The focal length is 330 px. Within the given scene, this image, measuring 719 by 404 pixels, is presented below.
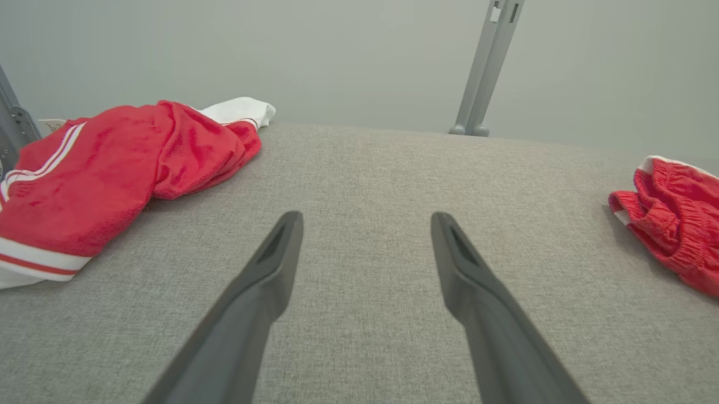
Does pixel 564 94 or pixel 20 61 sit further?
pixel 564 94

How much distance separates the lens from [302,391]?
15.8cm

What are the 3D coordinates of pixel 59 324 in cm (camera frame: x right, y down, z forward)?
(-16.9, 6.9, 17.2)

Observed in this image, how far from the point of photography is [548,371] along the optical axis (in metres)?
0.061

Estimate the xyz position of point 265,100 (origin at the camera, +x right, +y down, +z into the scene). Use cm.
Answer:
(-19.1, -20.9, 65.6)

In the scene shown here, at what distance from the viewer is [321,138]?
14.58 inches

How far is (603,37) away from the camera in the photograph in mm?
652

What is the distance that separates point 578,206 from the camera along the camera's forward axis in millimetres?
294

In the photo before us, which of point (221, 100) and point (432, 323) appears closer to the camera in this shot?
point (432, 323)

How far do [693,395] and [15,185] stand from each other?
1.407 feet

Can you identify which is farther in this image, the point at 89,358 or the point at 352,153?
the point at 352,153

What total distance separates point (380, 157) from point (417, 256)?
139mm

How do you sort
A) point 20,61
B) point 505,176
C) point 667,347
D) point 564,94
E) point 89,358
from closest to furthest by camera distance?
point 89,358 < point 667,347 < point 505,176 < point 20,61 < point 564,94

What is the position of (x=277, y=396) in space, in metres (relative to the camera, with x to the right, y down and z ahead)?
(-0.040, 0.096, 0.156)

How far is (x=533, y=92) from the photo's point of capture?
28.25 inches

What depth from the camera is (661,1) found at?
611 millimetres

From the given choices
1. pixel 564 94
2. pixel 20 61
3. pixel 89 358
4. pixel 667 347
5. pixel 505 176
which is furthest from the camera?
pixel 564 94

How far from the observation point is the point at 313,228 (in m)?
0.245

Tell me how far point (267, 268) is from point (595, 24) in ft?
2.725

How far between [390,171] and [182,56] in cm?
50.0

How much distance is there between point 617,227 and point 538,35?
0.523m

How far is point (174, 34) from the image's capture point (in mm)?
552

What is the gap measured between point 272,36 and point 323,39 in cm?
9.2
